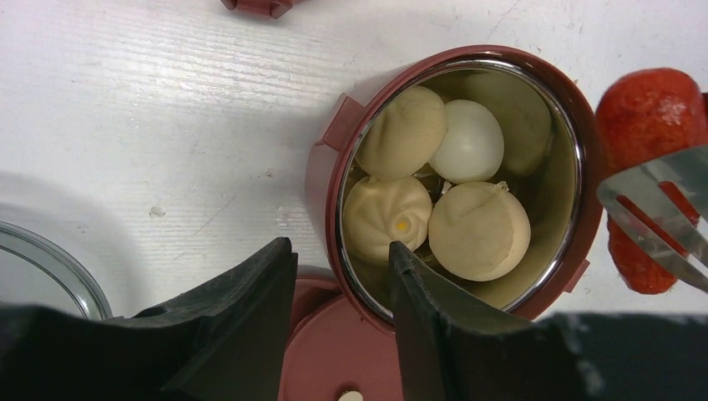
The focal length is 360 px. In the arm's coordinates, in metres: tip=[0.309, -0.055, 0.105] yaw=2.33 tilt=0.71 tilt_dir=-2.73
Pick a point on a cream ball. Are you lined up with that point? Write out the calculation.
Cream ball: at (402, 141)
Spot straight below the gripper: (336, 241)
Error right in the picture ≈ 0.043 m
Error up in the picture ≈ 0.041 m
Picture right, in the arm's axes = (cos(yaw), sin(yaw)) = (cos(2.33), sin(2.33)) = (-0.688, 0.725)
Picture up, in the arm's axes = (-sin(yaw), cos(yaw)) = (-0.725, -0.688)
Move = error right × picture right + error up × picture up = 0.043 × (-0.688, 0.725) + 0.041 × (-0.725, -0.688) = (-0.059, 0.003) m
Target = tip + move = (0.309, -0.055) + (-0.059, 0.003) = (0.250, -0.052) m
Length of the move = √((-0.059)² + 0.003²) = 0.059 m
Lined up (within 0.02 m)? 0.059 ≥ 0.02, so no
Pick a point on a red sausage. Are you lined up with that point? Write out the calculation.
Red sausage: at (649, 116)
Spot straight below the gripper: (336, 241)
Error right in the picture ≈ 0.080 m
Error up in the picture ≈ 0.052 m
Picture right, in the arm's axes = (cos(yaw), sin(yaw)) = (cos(2.33), sin(2.33)) = (-0.688, 0.725)
Picture up, in the arm's axes = (-sin(yaw), cos(yaw)) = (-0.725, -0.688)
Move = error right × picture right + error up × picture up = 0.080 × (-0.688, 0.725) + 0.052 × (-0.725, -0.688) = (-0.093, 0.022) m
Target = tip + move = (0.309, -0.055) + (-0.093, 0.022) = (0.216, -0.033) m
Length of the move = √((-0.093)² + 0.022²) = 0.096 m
Lined up (within 0.02 m)? 0.096 ≥ 0.02, so no
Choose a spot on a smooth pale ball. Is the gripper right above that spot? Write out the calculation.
Smooth pale ball: at (477, 225)
Spot straight below the gripper: (336, 241)
Error right in the picture ≈ 0.089 m
Error up in the picture ≈ -0.007 m, ignoring height (the point only appears above the landing spot because of the viewpoint)
Picture right, in the arm's axes = (cos(yaw), sin(yaw)) = (cos(2.33), sin(2.33)) = (-0.688, 0.725)
Picture up, in the arm's axes = (-sin(yaw), cos(yaw)) = (-0.725, -0.688)
Move = error right × picture right + error up × picture up = 0.089 × (-0.688, 0.725) + (-0.007) × (-0.725, -0.688) = (-0.056, 0.069) m
Target = tip + move = (0.309, -0.055) + (-0.056, 0.069) = (0.253, 0.014) m
Length of the move = √((-0.056)² + 0.069²) = 0.089 m
Lined up (within 0.02 m)? 0.089 ≥ 0.02, so no
